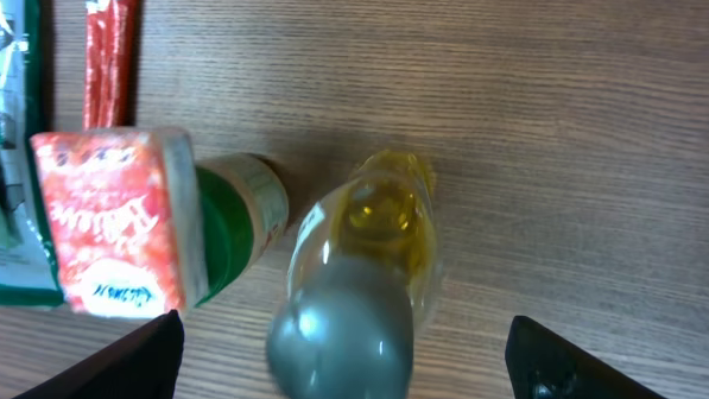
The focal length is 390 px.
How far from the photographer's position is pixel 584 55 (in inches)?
7.95

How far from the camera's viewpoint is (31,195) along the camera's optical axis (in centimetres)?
25.6

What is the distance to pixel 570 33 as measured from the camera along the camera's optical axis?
0.659 ft

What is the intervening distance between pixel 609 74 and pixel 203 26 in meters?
0.23

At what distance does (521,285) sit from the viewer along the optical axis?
0.764ft

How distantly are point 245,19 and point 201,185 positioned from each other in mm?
119

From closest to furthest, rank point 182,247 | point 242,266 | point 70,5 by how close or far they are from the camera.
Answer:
point 182,247 → point 242,266 → point 70,5

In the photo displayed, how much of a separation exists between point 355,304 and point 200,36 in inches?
8.41

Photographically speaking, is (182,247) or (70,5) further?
(70,5)

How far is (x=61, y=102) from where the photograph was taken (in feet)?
0.84

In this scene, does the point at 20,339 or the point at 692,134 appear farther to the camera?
the point at 20,339

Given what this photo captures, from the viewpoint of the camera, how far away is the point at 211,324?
0.28 metres

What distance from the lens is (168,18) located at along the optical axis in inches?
9.15

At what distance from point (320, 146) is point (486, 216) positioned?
10.7cm

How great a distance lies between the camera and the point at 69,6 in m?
0.24

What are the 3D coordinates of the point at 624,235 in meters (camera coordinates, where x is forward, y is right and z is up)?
(0.218, 0.150, -0.020)

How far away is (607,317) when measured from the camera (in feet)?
0.75

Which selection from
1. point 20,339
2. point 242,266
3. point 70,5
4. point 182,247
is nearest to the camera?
point 182,247

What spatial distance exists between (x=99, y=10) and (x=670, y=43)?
32.0cm

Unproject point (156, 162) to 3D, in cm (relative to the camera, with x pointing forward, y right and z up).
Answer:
(13.4, -7.0, 1.3)

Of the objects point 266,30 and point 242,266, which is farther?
point 266,30

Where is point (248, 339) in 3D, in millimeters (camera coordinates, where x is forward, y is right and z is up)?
(273, -75, -99)

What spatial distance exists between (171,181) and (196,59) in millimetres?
129
